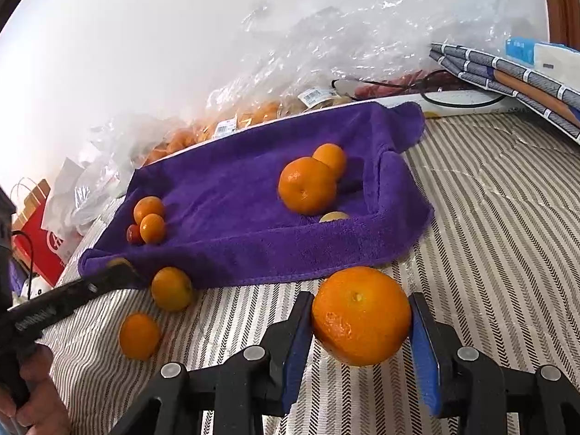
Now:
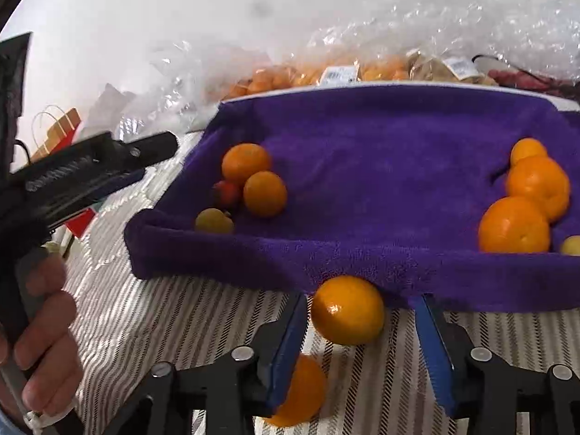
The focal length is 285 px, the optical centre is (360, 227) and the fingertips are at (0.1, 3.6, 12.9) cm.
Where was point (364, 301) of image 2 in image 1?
[175, 280]
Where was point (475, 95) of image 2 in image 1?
[312, 118]
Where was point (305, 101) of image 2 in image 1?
[196, 155]
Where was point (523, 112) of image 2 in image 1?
[350, 120]
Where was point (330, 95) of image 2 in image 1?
[209, 146]
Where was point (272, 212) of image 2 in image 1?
[159, 240]
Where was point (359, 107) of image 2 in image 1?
[231, 152]
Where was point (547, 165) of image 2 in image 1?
[310, 162]
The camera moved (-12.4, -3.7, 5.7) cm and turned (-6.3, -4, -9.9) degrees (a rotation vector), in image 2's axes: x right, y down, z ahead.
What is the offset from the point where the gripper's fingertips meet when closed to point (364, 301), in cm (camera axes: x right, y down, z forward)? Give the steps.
In image 1: (175, 280)
Lens distortion: too large to triangulate
Depth ≈ 12.0 cm
Right of the camera = (x − centre x) × depth / focal length = (364 − 360) × 12.0 / 285 = 0.2 cm
Down from the camera = (y − centre y) × depth / focal length = (301 − 227) × 12.0 / 285 = 3.1 cm
Offset = (right, down, depth) − fingertips = (0.2, 3.1, 12.0) − (0.1, 3.6, 12.9) = (0.1, -0.5, -0.9) cm
Between the fingers? yes
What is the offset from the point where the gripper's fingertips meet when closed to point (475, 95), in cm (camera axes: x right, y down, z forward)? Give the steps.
In image 1: (312, 118)
Lens distortion: too large to triangulate
Depth ≈ 24.2 cm
Right of the camera ≈ 11.4 cm
Down from the camera ≈ -13.0 cm
Offset = (right, down, depth) − fingertips = (11.4, -13.0, 24.2) − (0.1, 3.6, 12.9) = (11.3, -16.6, 11.3) cm
Between the fingers? no
